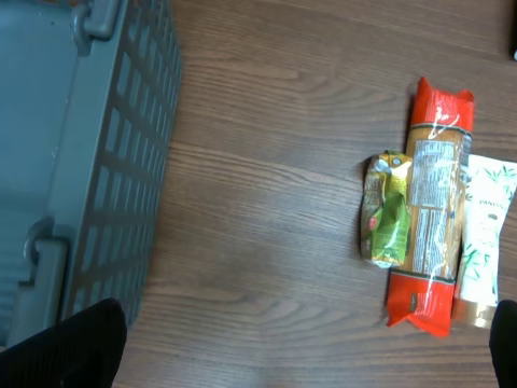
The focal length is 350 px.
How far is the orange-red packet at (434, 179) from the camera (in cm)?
41.9
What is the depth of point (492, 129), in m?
0.472
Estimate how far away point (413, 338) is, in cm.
43.6
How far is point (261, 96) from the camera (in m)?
0.444
